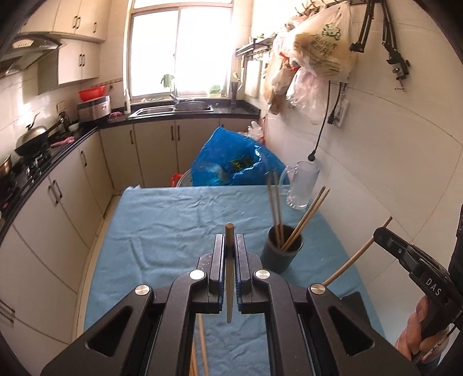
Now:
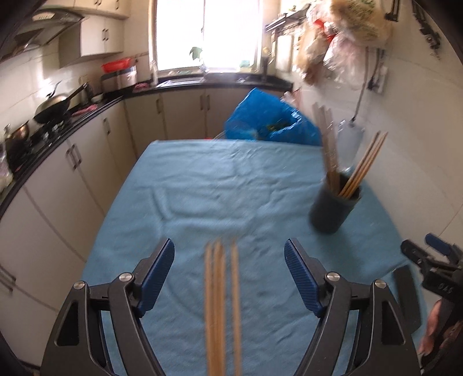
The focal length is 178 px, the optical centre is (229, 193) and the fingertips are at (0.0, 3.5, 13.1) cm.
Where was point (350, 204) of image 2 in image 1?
[291, 254]
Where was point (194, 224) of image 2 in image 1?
[166, 272]
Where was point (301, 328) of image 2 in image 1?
[252, 347]
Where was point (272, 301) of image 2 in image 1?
[228, 329]
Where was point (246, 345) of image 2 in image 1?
[211, 360]
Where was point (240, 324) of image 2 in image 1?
[205, 345]
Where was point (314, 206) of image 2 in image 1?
[263, 252]
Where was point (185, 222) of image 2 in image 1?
[159, 270]
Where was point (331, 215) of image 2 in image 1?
[275, 262]
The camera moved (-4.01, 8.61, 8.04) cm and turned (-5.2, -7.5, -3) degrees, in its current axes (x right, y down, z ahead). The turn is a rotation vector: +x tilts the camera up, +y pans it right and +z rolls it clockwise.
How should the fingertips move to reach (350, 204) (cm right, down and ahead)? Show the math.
Match in image 1: (291, 254)
Lens distortion: too large to triangulate
Depth ~ 24.6 cm
Right of the camera ~ 20.2 cm
Down from the camera ~ 1.8 cm
From the fingertips = (right, down, depth) - fingertips = (20.2, 1.8, 24.6) - (0.0, 3.5, 13.1) = (20.2, -1.7, 11.5) cm
Is that point where the fingertips would close? no
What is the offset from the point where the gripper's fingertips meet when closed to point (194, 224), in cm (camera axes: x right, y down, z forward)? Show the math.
Match in image 1: (166, 272)
Lens distortion: too large to triangulate
Depth ~ 32.0 cm
Right of the camera ~ -6.6 cm
Down from the camera ~ 5.7 cm
From the fingertips = (right, down, depth) - fingertips = (-6.6, 5.7, 32.0) - (0.0, 3.5, 13.1) = (-6.6, 2.2, 18.9) cm
Is that point where the fingertips would close? no
